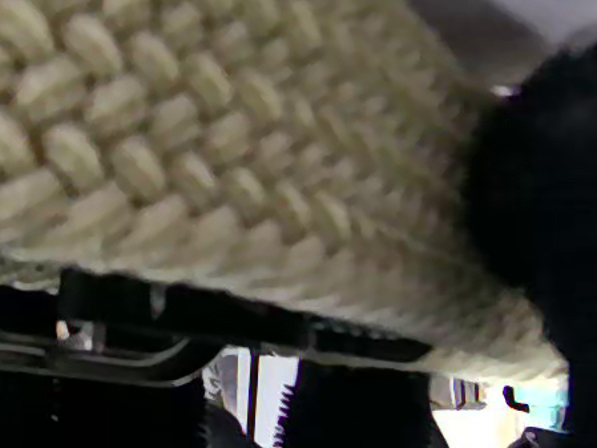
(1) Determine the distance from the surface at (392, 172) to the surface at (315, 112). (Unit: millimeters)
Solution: Roughly 12 mm in a straight line.
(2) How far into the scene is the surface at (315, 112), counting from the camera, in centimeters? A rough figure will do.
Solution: It's 7 cm away.
